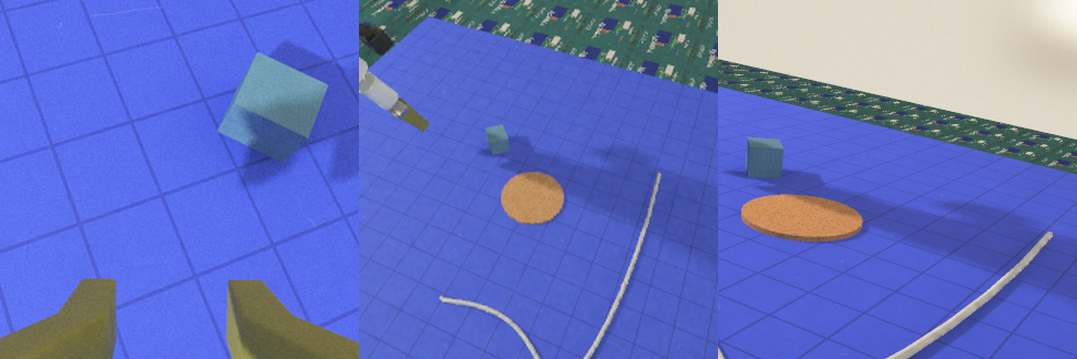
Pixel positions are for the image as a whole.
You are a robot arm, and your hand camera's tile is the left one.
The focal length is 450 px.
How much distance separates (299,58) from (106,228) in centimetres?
14.2

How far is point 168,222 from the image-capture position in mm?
208

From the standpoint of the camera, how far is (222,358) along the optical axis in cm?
19.2

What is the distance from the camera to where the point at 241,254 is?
0.209m

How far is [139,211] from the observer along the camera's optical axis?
20.7cm

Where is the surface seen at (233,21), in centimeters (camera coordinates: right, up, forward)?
(3.0, 8.8, 25.3)

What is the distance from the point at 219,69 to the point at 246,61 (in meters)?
0.017

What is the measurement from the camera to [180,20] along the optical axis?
0.810 ft

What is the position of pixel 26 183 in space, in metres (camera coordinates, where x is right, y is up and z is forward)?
(-0.070, -0.002, 0.202)

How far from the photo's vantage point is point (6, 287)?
0.186 metres

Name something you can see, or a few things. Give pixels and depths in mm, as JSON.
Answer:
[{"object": "block", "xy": [273, 107], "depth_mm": 204}]

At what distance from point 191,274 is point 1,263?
0.273 feet

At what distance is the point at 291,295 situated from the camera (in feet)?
0.679

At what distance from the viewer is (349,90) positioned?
0.822 feet
